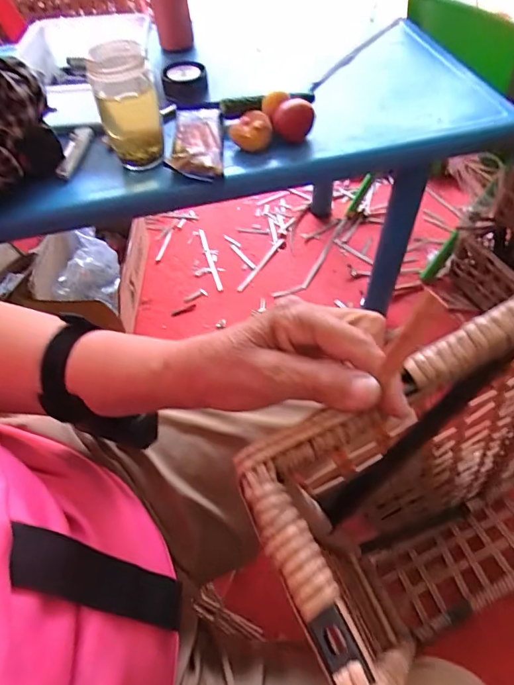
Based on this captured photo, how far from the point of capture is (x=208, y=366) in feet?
0.857

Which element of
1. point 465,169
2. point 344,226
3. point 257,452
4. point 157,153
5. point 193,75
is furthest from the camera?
point 344,226

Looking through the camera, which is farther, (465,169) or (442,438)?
(465,169)

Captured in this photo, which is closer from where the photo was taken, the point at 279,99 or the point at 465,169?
the point at 279,99

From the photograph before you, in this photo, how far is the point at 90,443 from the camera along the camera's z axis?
15.46 inches

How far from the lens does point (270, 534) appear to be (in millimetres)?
227

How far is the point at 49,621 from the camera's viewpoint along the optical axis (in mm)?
242

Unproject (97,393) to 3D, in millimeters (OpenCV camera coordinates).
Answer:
(-105, 33, 298)

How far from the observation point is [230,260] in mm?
1172

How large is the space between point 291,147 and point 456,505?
603 mm

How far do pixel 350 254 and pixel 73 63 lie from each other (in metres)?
0.719

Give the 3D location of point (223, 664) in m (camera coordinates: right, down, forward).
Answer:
(-0.028, 0.267, 0.376)

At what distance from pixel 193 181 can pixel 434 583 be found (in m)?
0.708

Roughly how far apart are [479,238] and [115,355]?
962 millimetres

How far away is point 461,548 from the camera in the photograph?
738mm

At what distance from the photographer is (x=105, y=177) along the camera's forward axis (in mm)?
621

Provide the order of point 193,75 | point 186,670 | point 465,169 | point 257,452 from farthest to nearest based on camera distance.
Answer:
point 465,169 > point 193,75 > point 186,670 > point 257,452

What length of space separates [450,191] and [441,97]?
1.496 feet

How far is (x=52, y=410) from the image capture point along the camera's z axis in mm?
323

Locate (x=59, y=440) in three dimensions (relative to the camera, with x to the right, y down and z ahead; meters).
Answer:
(-0.170, 0.084, 0.390)

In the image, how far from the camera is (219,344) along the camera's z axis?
0.865 ft

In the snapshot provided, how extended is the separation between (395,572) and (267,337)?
658 millimetres

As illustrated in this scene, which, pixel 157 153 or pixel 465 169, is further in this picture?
pixel 465 169
